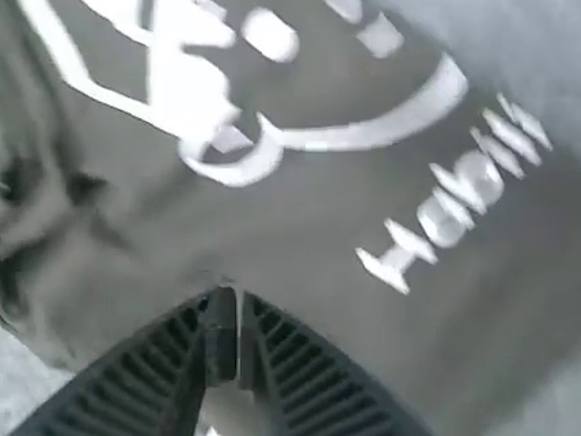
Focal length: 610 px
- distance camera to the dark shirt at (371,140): 188 mm
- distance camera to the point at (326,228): 198 mm
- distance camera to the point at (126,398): 96 mm
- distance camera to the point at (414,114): 185 mm
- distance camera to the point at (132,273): 198 mm
